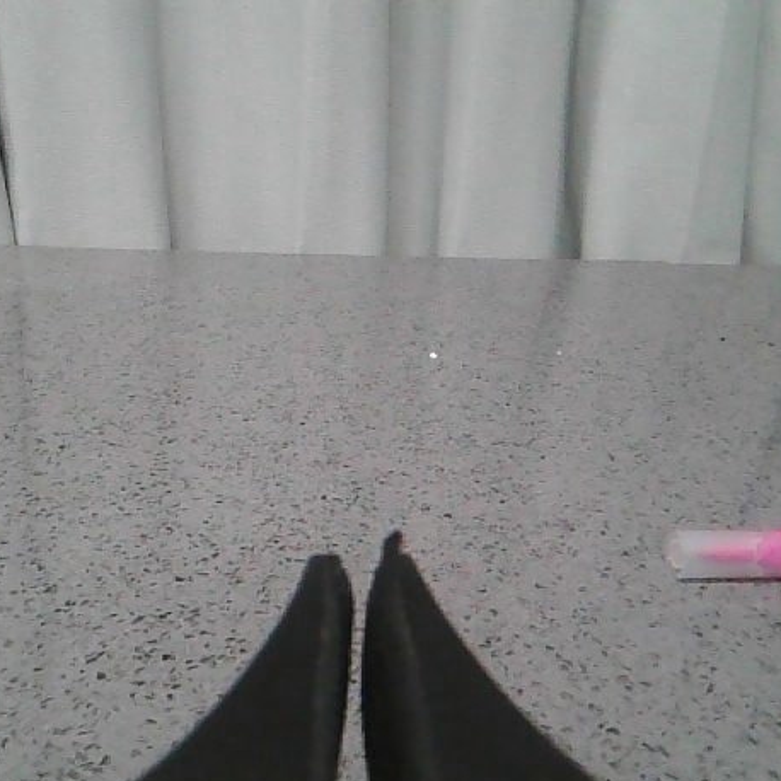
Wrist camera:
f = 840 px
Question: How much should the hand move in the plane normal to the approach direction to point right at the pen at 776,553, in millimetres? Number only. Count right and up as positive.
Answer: +136, -77

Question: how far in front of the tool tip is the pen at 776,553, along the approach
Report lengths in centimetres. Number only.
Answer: 13.7

